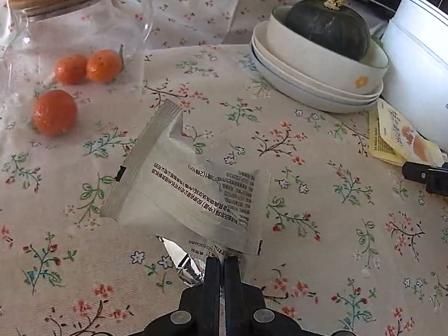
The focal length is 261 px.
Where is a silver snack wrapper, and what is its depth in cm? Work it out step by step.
Pixel: (188, 188)
Opposite edges: (127, 155), (266, 209)
Span in the image = √((266 - 127)² + (209 - 155)²) = 149 px
Physical span ≈ 7.3 cm
Depth = focal length × physical span / span in the image = 261 × 7.3 / 149 = 12.8 cm
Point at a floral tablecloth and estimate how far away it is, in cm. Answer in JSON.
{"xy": [315, 273], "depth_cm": 16.7}
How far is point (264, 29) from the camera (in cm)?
26.3
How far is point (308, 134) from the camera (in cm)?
24.2
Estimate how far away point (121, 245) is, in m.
0.154
